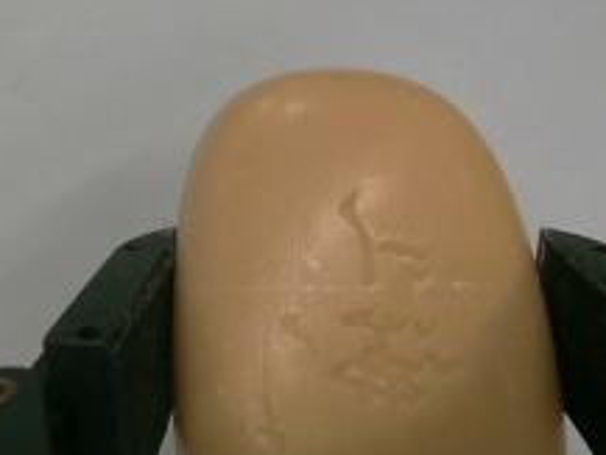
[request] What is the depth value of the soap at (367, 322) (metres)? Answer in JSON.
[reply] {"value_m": 0.080}
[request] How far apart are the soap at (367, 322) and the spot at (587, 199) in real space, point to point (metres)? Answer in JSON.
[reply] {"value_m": 0.128}
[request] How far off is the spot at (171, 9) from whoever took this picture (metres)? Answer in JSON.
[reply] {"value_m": 0.205}
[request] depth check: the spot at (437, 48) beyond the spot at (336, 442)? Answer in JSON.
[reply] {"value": true}
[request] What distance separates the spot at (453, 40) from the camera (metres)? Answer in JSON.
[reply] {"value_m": 0.208}
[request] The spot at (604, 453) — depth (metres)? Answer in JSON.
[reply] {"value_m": 0.079}
